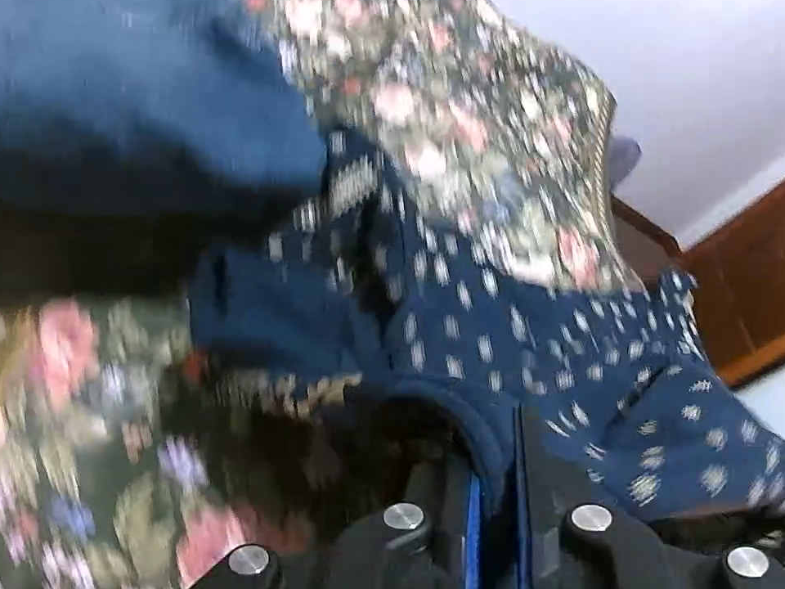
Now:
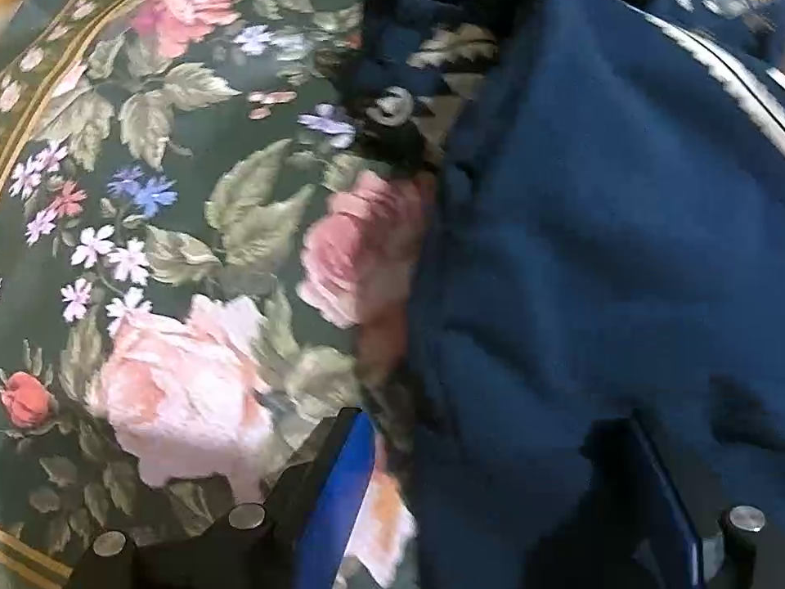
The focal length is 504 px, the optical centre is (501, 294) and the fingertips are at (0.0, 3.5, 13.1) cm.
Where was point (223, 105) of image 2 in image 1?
[107, 447]
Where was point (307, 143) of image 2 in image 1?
[165, 474]
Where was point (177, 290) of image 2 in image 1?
[110, 584]
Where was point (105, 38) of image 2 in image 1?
[12, 390]
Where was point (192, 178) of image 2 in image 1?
[100, 507]
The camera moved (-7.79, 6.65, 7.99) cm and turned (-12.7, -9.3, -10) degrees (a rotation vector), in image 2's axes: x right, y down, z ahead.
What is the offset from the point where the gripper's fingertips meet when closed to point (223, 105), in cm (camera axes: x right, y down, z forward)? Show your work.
Same point in image 1: (107, 447)
Lens distortion: too large to triangulate
Estimated depth ≈ 15.6 cm
Right of the camera ≈ -10.2 cm
Down from the camera ≈ -7.0 cm
Offset = (right, down, depth) - fingertips = (-10.2, -7.0, 15.6) - (0.0, 3.5, 13.1) = (-10.2, -10.5, 2.5) cm
Between the fingers? no
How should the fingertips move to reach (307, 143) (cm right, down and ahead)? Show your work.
Same point in image 1: (165, 474)
Lens distortion: too large to triangulate
Estimated depth ≈ 15.1 cm
Right of the camera ≈ -6.3 cm
Down from the camera ≈ -4.9 cm
Offset = (right, down, depth) - fingertips = (-6.3, -4.9, 15.1) - (0.0, 3.5, 13.1) = (-6.3, -8.4, 2.0) cm
Between the fingers? no
